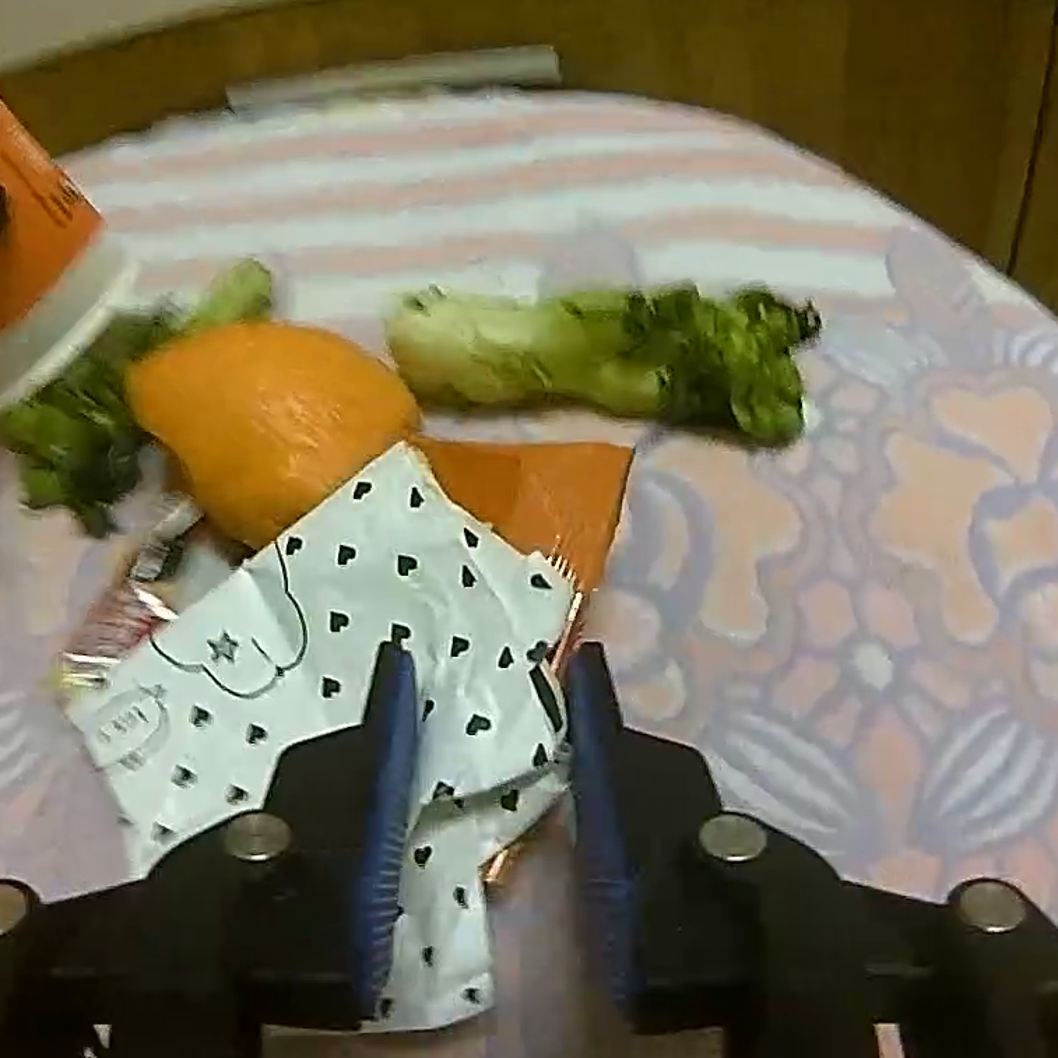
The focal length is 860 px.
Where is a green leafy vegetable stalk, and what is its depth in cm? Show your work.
Position in the image: (679, 358)
Opposite edges: (388, 320), (798, 371)
Apparent size = √((798 − 388)² + (371 − 320)²) = 413 px
Actual size ≈ 9.0 cm
Distance from the camera = focal length × actual size ÷ apparent size = 860 × 9.0 ÷ 413 = 18.7 cm
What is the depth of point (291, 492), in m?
0.153
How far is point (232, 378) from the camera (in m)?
0.166
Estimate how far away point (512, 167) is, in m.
0.272
